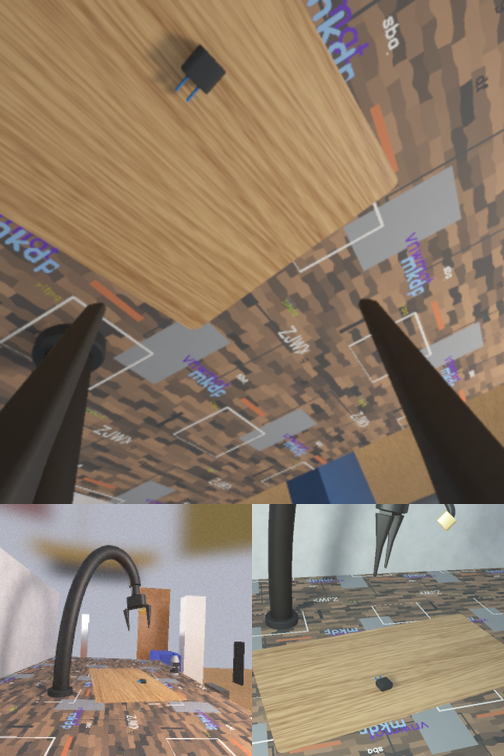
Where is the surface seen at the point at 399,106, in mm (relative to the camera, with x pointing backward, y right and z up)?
(-384, 153, 151)

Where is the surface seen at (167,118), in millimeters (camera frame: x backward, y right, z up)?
(-336, -79, 124)

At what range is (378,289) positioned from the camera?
55.8cm

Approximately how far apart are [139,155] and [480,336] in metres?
0.704

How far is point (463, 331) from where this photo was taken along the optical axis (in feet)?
2.257

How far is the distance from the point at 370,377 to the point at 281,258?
38.9cm

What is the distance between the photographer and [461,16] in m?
0.344

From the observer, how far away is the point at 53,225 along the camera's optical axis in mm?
373

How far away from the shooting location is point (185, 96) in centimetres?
32.8

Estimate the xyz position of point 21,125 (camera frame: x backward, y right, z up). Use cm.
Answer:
(-31.0, -20.2, 11.1)

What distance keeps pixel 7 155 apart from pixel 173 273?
0.696 feet

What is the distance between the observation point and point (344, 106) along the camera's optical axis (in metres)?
0.370

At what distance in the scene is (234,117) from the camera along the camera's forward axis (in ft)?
1.148

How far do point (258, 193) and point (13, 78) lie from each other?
245mm

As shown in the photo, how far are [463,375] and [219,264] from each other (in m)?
0.653

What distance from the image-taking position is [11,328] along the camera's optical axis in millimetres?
444

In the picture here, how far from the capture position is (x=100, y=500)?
2.579 feet
